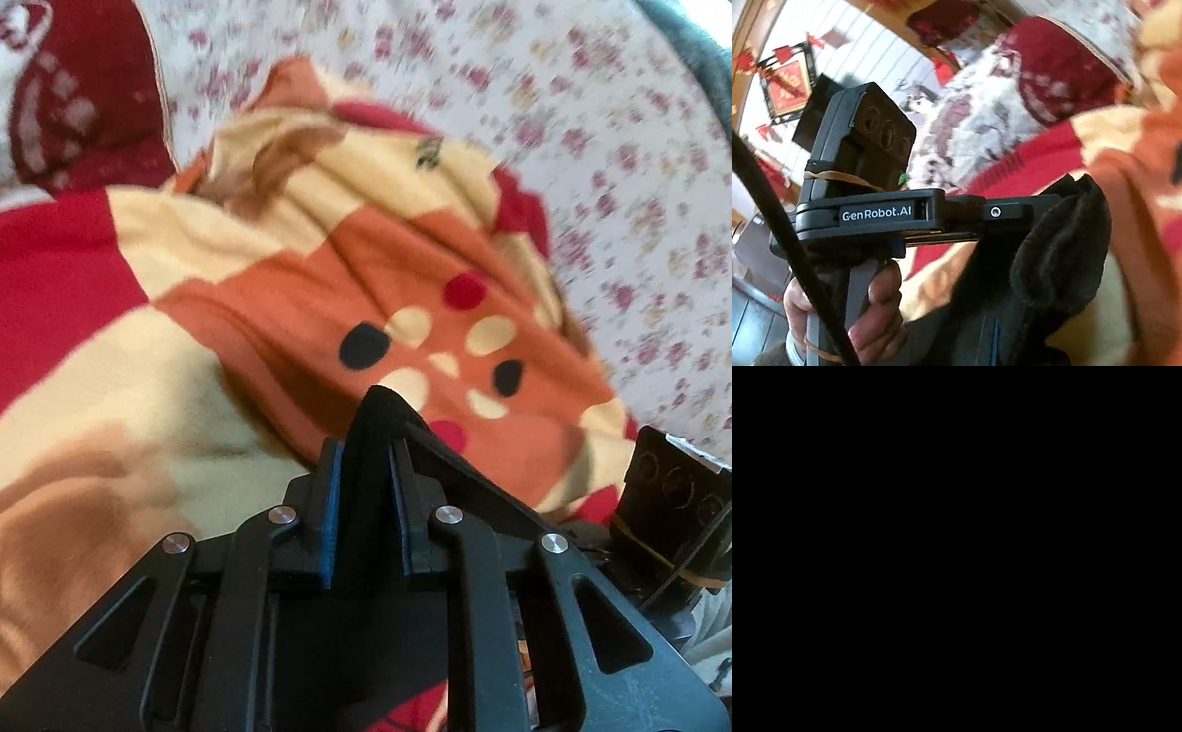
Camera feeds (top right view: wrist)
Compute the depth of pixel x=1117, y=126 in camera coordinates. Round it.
around 0.3 metres
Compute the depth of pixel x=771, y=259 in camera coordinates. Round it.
around 2.5 metres
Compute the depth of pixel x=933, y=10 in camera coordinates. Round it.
around 1.4 metres
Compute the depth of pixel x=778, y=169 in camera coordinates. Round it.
around 2.6 metres
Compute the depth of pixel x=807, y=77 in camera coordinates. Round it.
around 2.0 metres
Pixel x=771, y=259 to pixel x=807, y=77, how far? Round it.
around 1.8 metres
